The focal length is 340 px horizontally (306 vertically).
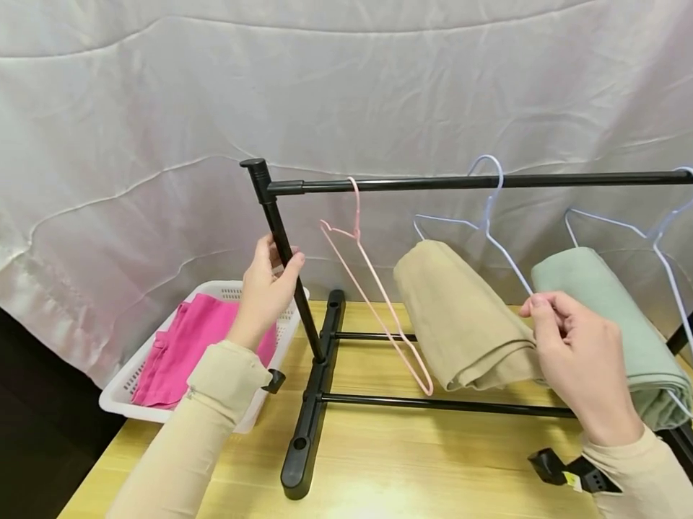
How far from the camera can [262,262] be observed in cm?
44.6

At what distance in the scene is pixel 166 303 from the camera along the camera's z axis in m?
0.734

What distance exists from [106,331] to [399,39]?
0.669 m

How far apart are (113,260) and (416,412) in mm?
593

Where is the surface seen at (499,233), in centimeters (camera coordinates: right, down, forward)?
(30.0, -5.6, 67.7)

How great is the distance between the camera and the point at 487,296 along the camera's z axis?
0.457 meters

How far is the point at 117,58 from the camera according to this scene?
0.508 m

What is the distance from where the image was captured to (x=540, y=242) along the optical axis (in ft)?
2.218

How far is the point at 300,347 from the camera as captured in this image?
76.2 centimetres

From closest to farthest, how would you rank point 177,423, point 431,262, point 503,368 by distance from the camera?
point 177,423 → point 503,368 → point 431,262

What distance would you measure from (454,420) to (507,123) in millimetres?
539

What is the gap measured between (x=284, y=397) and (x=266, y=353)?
0.115 metres

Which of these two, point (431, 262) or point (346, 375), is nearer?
point (431, 262)

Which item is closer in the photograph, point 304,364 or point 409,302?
point 409,302

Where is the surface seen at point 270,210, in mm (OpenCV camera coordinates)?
(-100, -71, 451)

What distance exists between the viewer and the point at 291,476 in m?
0.483

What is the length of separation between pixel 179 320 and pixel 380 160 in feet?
1.678

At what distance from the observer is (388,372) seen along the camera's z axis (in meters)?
0.685

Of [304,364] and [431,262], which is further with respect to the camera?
[304,364]

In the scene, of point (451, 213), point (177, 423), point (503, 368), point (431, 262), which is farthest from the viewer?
point (451, 213)

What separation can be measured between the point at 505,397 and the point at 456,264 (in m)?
0.293

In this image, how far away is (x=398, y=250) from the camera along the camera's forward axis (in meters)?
0.744

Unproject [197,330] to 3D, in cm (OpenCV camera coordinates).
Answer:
(-29.9, 15.8, 68.8)
